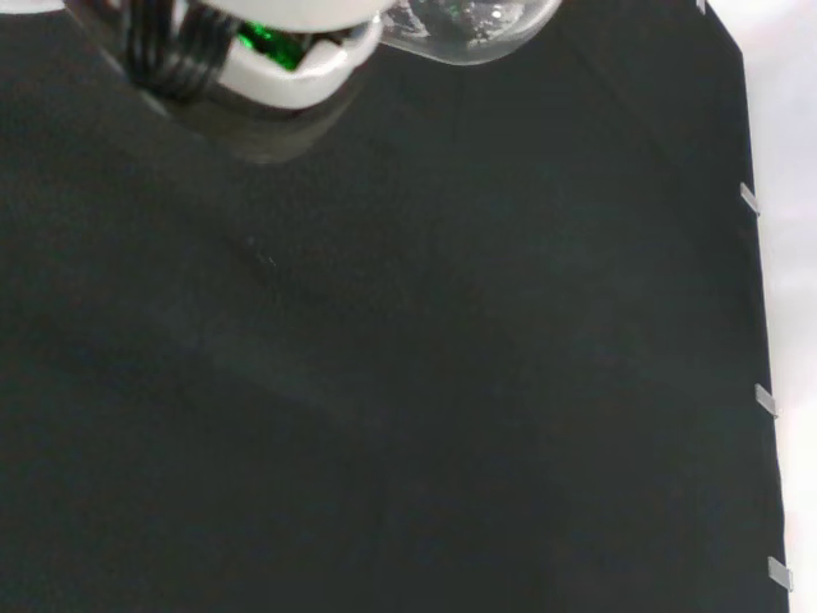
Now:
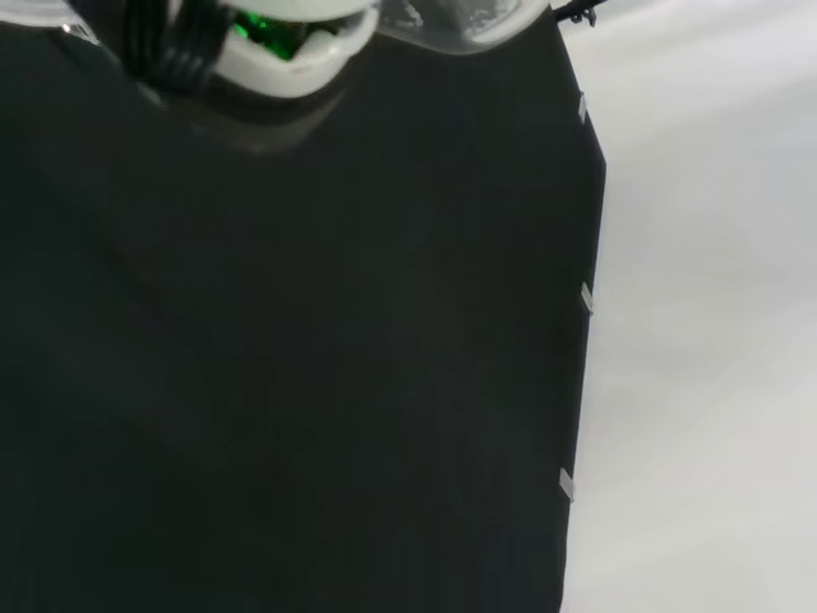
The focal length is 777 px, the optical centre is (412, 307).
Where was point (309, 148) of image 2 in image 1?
[405, 111]
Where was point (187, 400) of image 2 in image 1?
[335, 377]
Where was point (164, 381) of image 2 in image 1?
[309, 362]
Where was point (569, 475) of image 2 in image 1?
[768, 391]
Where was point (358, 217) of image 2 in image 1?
[470, 168]
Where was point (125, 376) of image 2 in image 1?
[272, 363]
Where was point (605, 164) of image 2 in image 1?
[740, 51]
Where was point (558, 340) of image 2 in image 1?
[725, 250]
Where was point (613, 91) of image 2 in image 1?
out of view
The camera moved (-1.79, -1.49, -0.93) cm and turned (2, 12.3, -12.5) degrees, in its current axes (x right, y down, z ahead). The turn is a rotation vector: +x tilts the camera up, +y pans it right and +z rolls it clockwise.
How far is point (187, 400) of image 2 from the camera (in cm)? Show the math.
In image 1: (335, 377)
Lens distortion: small
Corrected for the turn = (335, 377) rotated by (-2, -12.3, 12.5) degrees = (143, 370)
Parallax in x = 143 - 187 = -44 px
Pixels from centre = 143 - 412 = -269 px
Depth = (focal length * move right - pixels from centre * move ahead) / parallax = (777 * (-1.79) - (-269) * (-0.93)) / (-44) = (-1390.83 - 250.17) / (-44) = -1641 / (-44) = 37.3 cm
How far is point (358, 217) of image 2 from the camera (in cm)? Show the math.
In image 1: (470, 168)
Lens distortion: small
Corrected for the turn = (470, 168) rotated by (-2, -12.3, 12.5) degrees = (330, 193)
Parallax in x = 330 - 358 = -28 px
Pixels from centre = 330 - 412 = -82 px
Depth = (focal length * move right - pixels from centre * move ahead) / parallax = (777 * (-1.79) - (-82) * (-0.93)) / (-28) = (-1390.83 - 76.26) / (-28) = -1467.09 / (-28) = 52.4 cm
